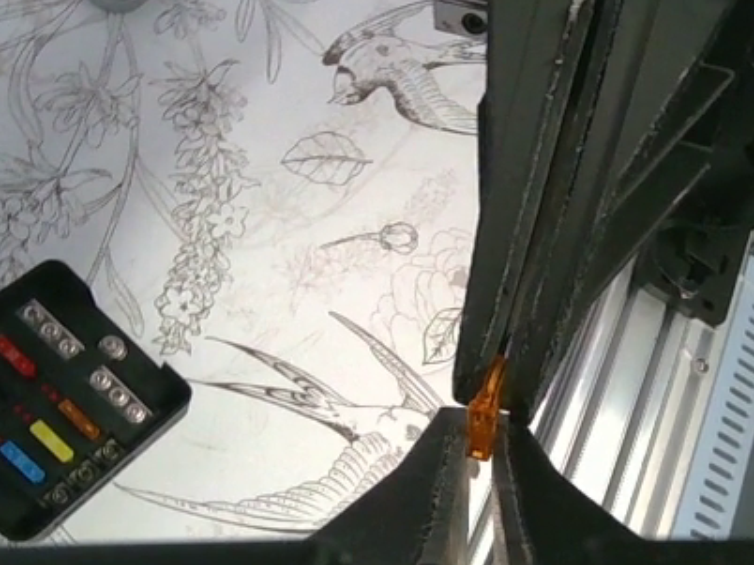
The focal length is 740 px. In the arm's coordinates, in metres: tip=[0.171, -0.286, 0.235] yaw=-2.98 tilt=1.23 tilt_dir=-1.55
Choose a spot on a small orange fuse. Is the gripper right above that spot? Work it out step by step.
Small orange fuse: pixel (484, 408)
Where the gripper would land: (457, 424)
Offset right in the picture ≈ -0.003 m
Offset up in the picture ≈ -0.001 m
Picture right, in the arm's axes = (cos(yaw), sin(yaw)) = (cos(-2.98), sin(-2.98)) = (-0.987, -0.161)
Picture up, in the arm's axes = (-sin(yaw), cos(yaw)) = (0.161, -0.987)
Move = offset right × picture right + offset up × picture up = -0.003 × (-0.987, -0.161) + (-0.001) × (0.161, -0.987) = (0.003, 0.001) m
New position = tip + move = (0.171, -0.286) + (0.003, 0.001) = (0.174, -0.285) m
Length of the move = √(0.003² + 0.001²) = 0.003 m
Lined up (within 0.02 m)? 0.003 < 0.02, so yes
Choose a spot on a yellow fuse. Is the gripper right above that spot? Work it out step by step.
Yellow fuse: pixel (40, 428)
Where the gripper would land: (457, 424)
Offset right in the picture ≈ -0.108 m
Offset up in the picture ≈ 0.027 m
Picture right, in the arm's axes = (cos(yaw), sin(yaw)) = (cos(-2.98), sin(-2.98)) = (-0.987, -0.161)
Picture up, in the arm's axes = (-sin(yaw), cos(yaw)) = (0.161, -0.987)
Move = offset right × picture right + offset up × picture up = -0.108 × (-0.987, -0.161) + 0.027 × (0.161, -0.987) = (0.111, -0.009) m
New position = tip + move = (0.171, -0.286) + (0.111, -0.009) = (0.282, -0.295) m
Length of the move = √(0.111² + (-0.009)²) = 0.111 m
Lined up (within 0.02 m)? 0.111 ≥ 0.02, so no
